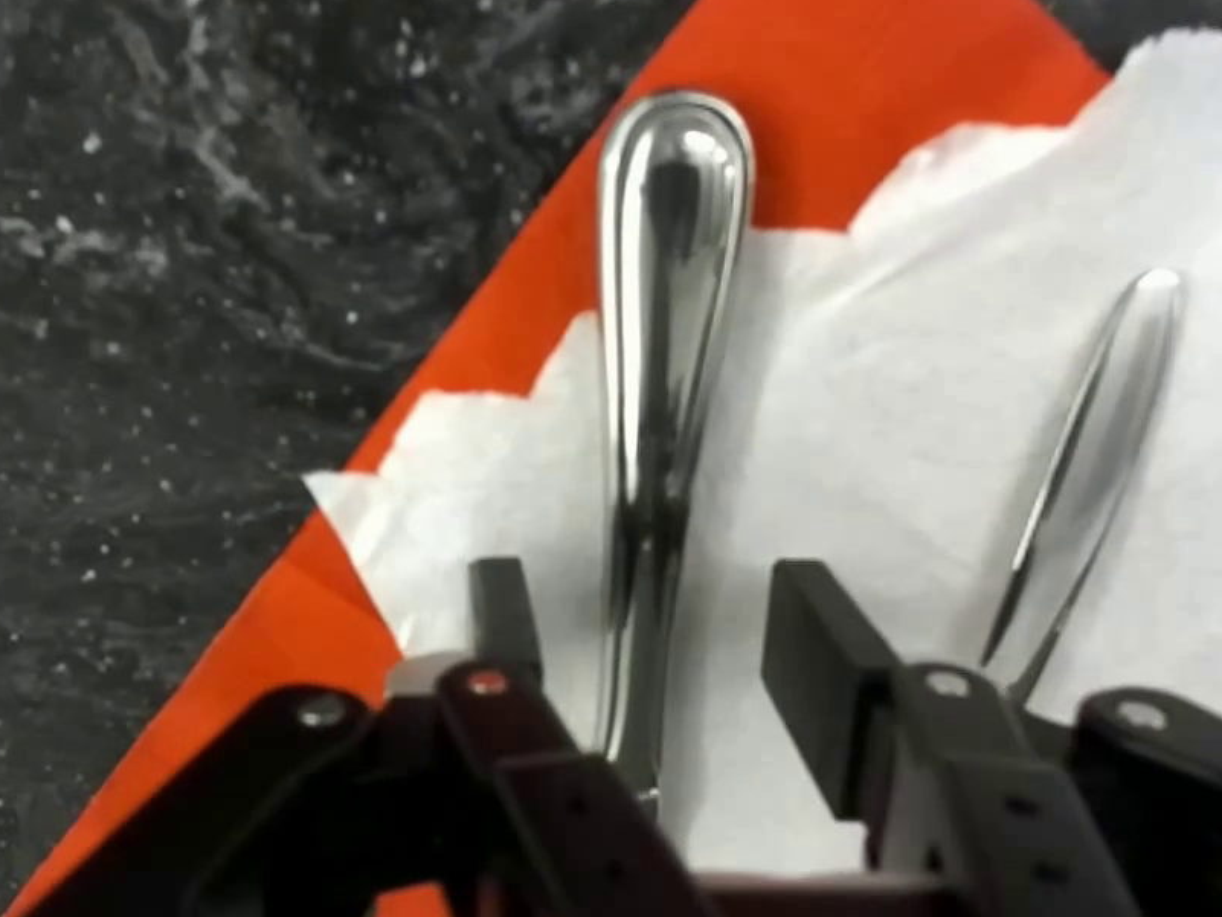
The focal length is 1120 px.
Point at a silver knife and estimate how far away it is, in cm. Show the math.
Position in the image: (1097, 450)
Edges: (1046, 470), (1121, 499)
Apparent span = √((1121 - 1046)² + (499 - 470)²) = 80 px
True span ≈ 1.3 cm
Distance = focal length × true span / apparent span = 1120 × 1.3 / 80 = 18.2 cm
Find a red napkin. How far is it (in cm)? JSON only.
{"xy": [861, 57], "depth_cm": 15.3}
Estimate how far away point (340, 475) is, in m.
0.173
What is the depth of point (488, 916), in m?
0.106
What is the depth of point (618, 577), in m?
0.176
